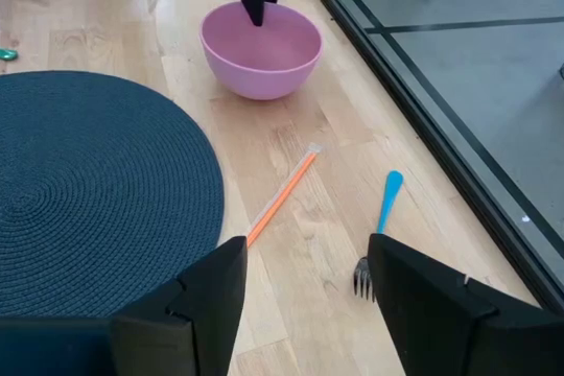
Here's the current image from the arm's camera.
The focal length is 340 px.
Splitting the picture with one vertical line so the blue handle located at (394, 179) and the thin orange straw located at (255, 233) land on different sides, which side gets the thin orange straw located at (255, 233): right or left?
1. right
2. left
2
Suppose someone at the camera is told the blue handle located at (394, 179) is leftward of the thin orange straw located at (255, 233). Were they told the truth?
1. yes
2. no
2
